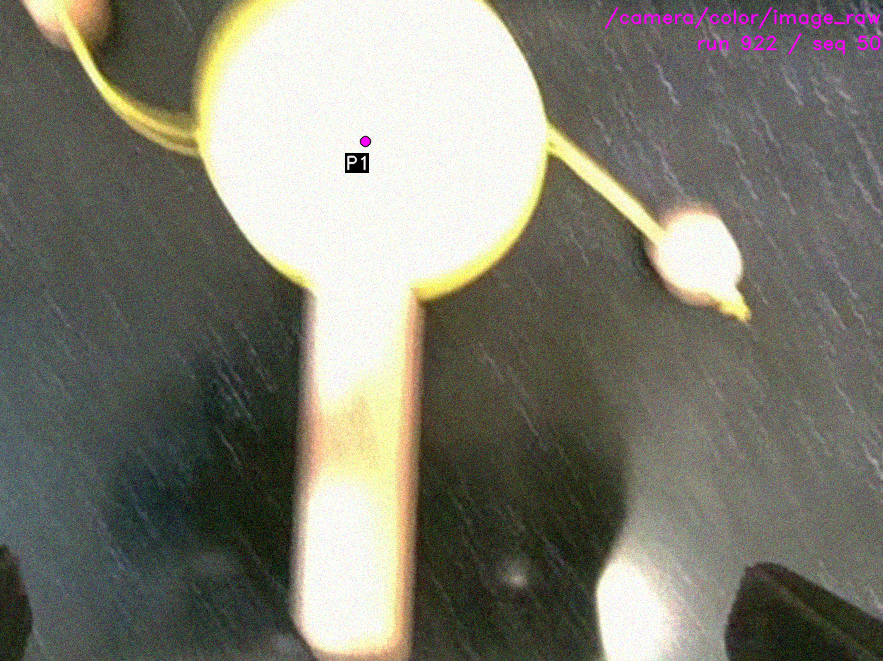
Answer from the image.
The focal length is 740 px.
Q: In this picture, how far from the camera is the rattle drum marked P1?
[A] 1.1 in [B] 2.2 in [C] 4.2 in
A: [C] 4.2 in
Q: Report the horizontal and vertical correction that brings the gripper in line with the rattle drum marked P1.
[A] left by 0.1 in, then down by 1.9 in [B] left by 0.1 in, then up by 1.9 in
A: [B] left by 0.1 in, then up by 1.9 in
